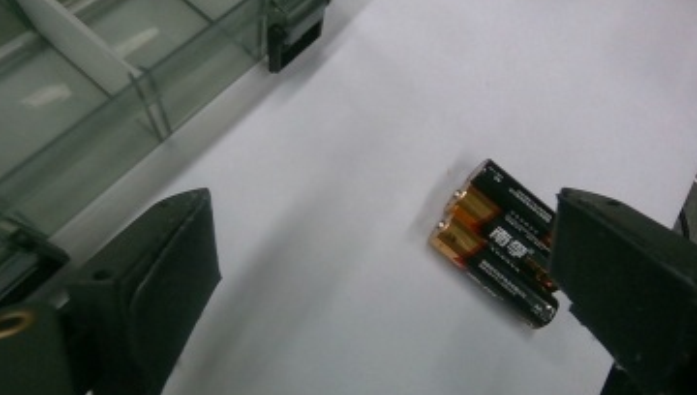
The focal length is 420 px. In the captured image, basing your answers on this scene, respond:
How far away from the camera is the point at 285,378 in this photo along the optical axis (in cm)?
13.4

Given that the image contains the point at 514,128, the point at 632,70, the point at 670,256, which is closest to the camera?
the point at 670,256

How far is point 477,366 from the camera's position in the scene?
0.493 feet

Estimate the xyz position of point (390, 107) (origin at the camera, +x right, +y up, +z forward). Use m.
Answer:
(0.017, 0.037, 0.173)

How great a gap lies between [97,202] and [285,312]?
2.78 inches

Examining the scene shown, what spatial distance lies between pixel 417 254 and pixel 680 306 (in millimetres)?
96

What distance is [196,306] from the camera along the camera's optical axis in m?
0.083

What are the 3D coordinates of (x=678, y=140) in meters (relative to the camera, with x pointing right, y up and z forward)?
(0.166, 0.029, 0.210)

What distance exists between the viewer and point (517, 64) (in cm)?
19.7

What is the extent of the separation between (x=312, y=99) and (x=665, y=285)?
0.128 meters

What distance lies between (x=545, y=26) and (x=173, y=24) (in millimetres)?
175

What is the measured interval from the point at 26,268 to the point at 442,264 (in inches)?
5.04

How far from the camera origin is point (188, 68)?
12.0 cm

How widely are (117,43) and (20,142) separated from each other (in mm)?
48

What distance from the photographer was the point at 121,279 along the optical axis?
0.060 metres

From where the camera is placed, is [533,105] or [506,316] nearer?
[506,316]

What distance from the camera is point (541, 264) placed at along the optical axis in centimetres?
15.2

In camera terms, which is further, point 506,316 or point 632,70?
point 632,70

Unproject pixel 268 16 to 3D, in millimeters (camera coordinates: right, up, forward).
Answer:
(-26, 58, 133)

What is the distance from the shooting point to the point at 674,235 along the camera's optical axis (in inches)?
2.97

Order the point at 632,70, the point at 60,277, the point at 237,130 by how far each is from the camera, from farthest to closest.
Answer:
1. the point at 632,70
2. the point at 237,130
3. the point at 60,277

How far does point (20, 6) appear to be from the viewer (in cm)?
13.1
